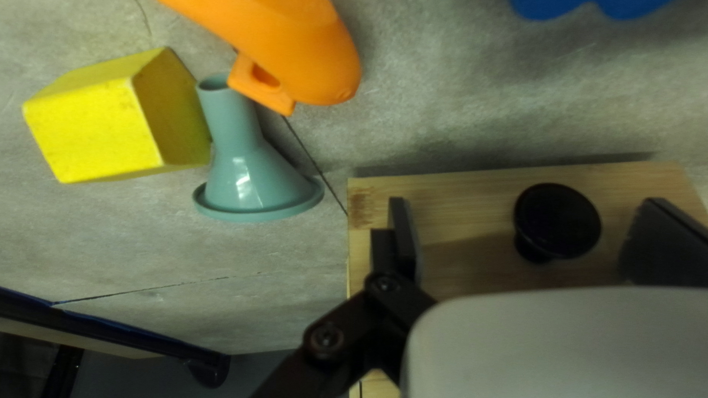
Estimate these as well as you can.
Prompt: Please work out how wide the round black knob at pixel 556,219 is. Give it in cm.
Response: 3.4 centimetres

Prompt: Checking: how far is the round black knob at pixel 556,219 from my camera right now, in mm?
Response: 153 millimetres

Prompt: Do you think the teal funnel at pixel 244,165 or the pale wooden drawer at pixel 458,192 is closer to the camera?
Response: The teal funnel

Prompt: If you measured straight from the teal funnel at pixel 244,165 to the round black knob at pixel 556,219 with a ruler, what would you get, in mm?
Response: 121 millimetres

